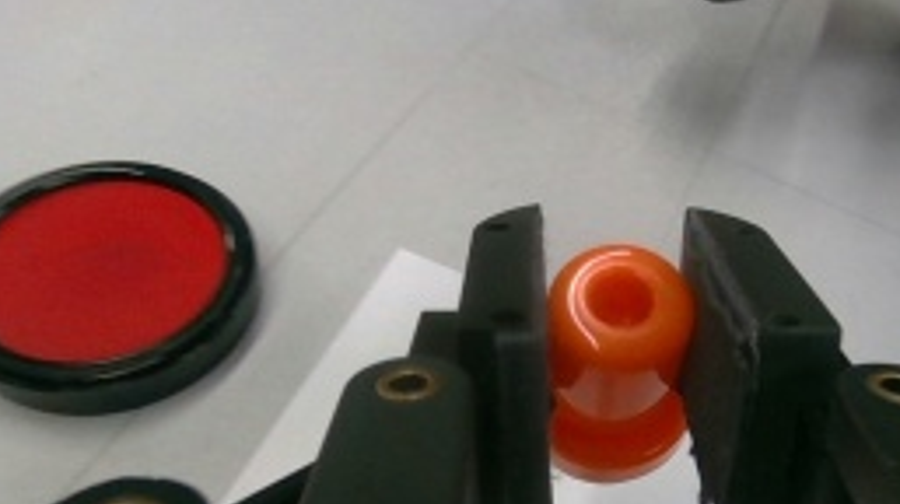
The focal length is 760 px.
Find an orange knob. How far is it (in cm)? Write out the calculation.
Location: (618, 292)
Opposite edges: (621, 246), (621, 477)
Span in the image = 477 - 246 = 231 px
Real span ≈ 3.1 cm
Distance from the camera = focal length * real span / span in the image = 760 * 3.1 / 231 = 10.2 cm
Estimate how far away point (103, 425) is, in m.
0.171
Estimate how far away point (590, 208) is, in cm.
23.6
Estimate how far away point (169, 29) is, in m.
0.247
